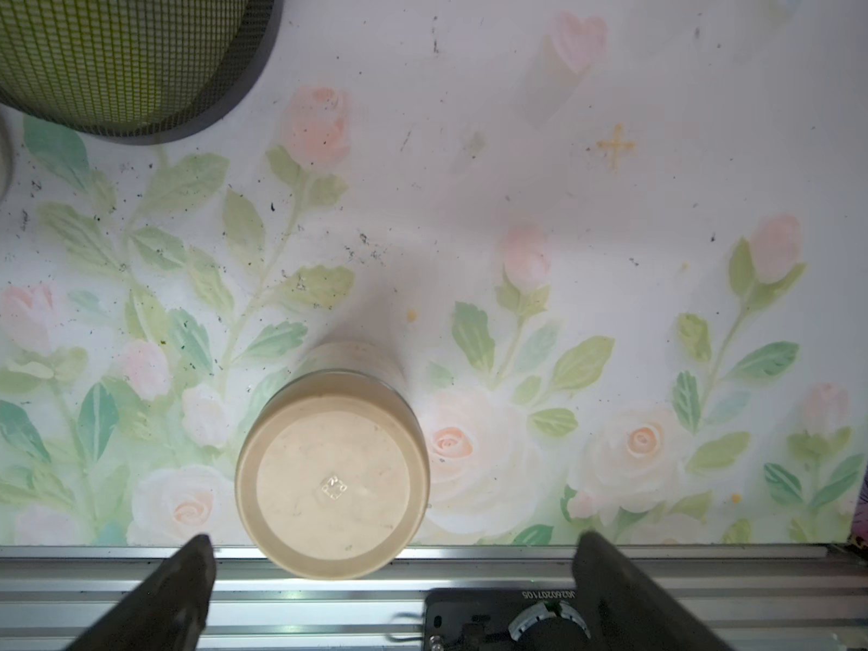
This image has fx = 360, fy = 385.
grip width for the beige-lidded jar at [333, 462] ... 83mm
the beige-lidded jar at [333, 462] observed depth ... 152mm
